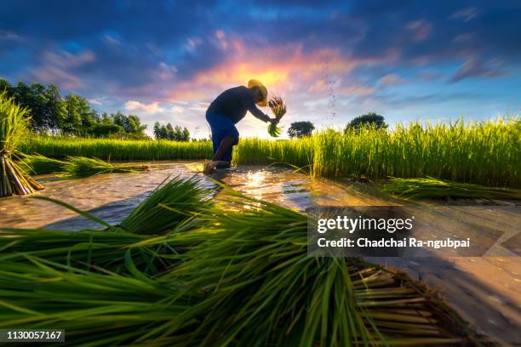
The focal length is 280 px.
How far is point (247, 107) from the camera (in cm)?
369.6
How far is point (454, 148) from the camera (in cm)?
228.4
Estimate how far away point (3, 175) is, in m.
2.008
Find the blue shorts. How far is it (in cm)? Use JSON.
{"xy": [222, 132], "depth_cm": 363.9}
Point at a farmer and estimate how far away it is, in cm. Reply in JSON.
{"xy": [231, 117], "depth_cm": 379.7}
